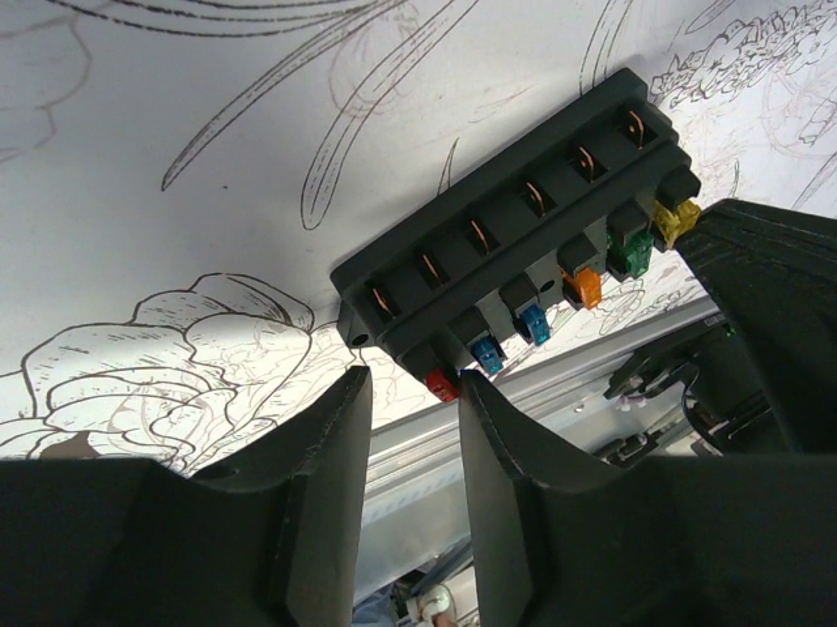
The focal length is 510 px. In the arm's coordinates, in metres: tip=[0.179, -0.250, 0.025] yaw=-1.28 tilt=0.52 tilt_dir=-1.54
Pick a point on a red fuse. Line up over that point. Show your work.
Red fuse: pixel (437, 382)
Spot straight below the gripper: (377, 341)
Error right in the image ≈ 0.006 m
Error up in the image ≈ 0.013 m (measured parallel to the ground, though from here the point appears below the landing spot)
Image right, in the arm's axes = (cos(yaw), sin(yaw)) = (cos(-1.28), sin(-1.28)) = (0.287, -0.958)
Image up, in the arm's axes = (-sin(yaw), cos(yaw)) = (0.958, 0.287)
Move = error right × image right + error up × image up = 0.006 × (0.287, -0.958) + 0.013 × (0.958, 0.287) = (0.014, -0.002) m
Target = tip + move = (0.179, -0.250) + (0.014, -0.002) = (0.193, -0.252) m
Length of the move = √(0.014² + (-0.002)²) = 0.014 m
Lined up to begin with (within 0.02 m)? 0.014 < 0.02, so yes
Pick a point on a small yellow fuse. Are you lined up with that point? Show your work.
Small yellow fuse: pixel (672, 222)
Spot straight below the gripper: (377, 341)
Error right in the image ≈ 0.075 m
Error up in the image ≈ 0.038 m
Image right, in the arm's axes = (cos(yaw), sin(yaw)) = (cos(-1.28), sin(-1.28)) = (0.287, -0.958)
Image up, in the arm's axes = (-sin(yaw), cos(yaw)) = (0.958, 0.287)
Move = error right × image right + error up × image up = 0.075 × (0.287, -0.958) + 0.038 × (0.958, 0.287) = (0.058, -0.061) m
Target = tip + move = (0.179, -0.250) + (0.058, -0.061) = (0.237, -0.311) m
Length of the move = √(0.058² + (-0.061)²) = 0.084 m
Lined up (within 0.02 m)? 0.084 ≥ 0.02, so no
